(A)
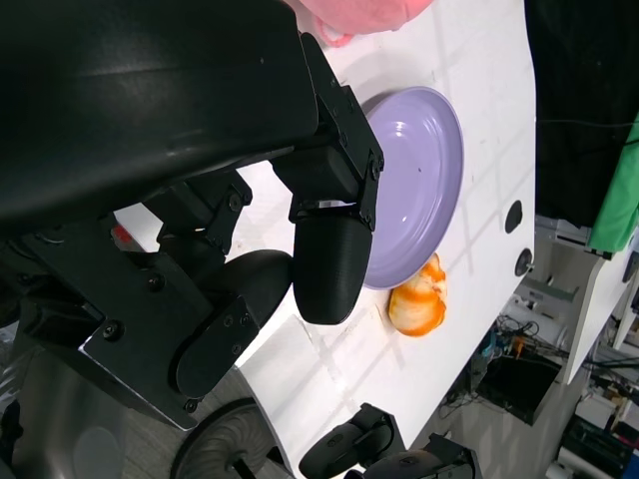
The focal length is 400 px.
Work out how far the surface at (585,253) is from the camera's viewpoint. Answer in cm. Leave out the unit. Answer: 105.2
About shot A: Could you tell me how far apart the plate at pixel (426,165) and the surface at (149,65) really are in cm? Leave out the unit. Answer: 40.1
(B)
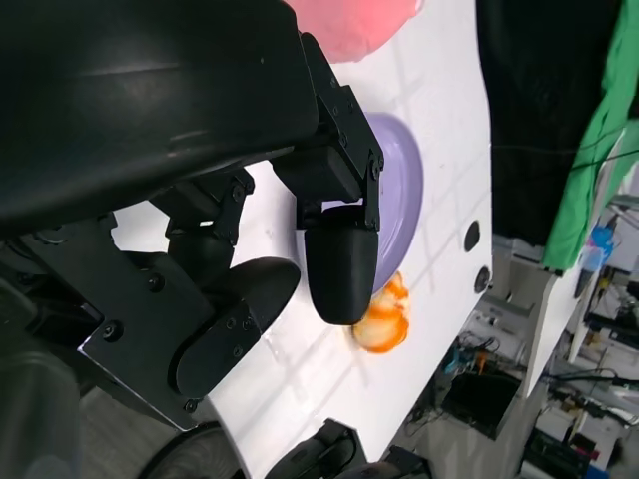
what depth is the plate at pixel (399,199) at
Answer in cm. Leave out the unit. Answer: 47.6
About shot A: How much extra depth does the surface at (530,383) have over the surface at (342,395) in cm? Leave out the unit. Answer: 215.4
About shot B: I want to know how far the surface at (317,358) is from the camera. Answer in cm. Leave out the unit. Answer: 44.7
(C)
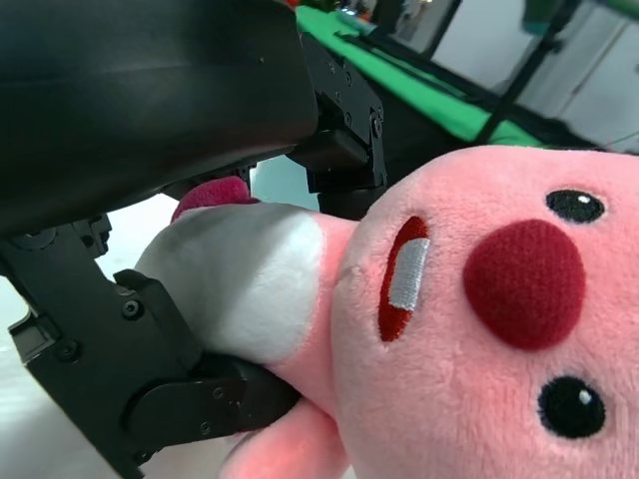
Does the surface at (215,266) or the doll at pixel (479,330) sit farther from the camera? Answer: surface at (215,266)
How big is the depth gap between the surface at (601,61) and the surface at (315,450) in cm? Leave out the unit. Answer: 137.5
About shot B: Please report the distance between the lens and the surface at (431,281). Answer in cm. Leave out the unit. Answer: 62.4
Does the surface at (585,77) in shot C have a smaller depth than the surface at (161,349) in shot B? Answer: No
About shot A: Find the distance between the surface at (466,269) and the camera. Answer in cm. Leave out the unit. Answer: 60.2
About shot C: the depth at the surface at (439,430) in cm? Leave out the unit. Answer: 6.5
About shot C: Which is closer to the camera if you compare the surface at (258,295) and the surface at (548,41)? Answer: surface at (258,295)
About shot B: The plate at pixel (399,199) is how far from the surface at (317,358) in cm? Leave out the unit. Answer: 20.9
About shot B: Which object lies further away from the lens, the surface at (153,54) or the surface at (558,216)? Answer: surface at (558,216)
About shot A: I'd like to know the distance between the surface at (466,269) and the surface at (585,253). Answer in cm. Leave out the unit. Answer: 66.0
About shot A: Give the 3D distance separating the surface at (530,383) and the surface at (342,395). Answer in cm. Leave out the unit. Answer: 265.9
